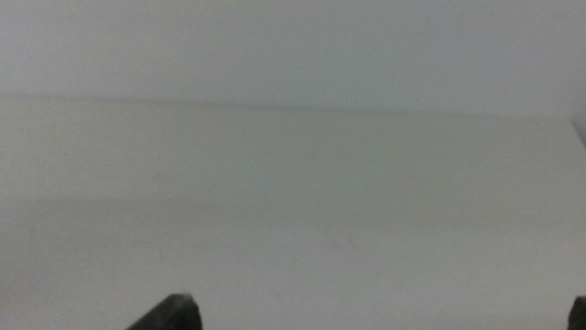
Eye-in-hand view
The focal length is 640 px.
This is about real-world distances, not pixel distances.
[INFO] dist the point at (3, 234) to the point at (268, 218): 19.5 centimeters
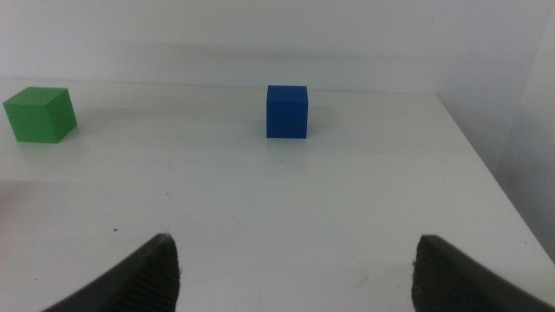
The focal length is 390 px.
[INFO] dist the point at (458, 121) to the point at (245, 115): 36.1 centimeters
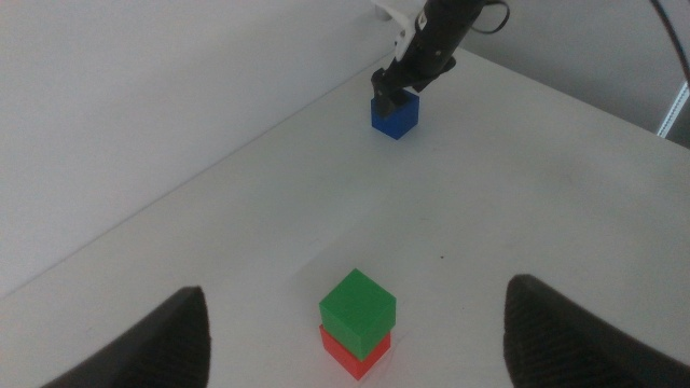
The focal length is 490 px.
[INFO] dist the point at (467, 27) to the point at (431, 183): 22.5 centimeters
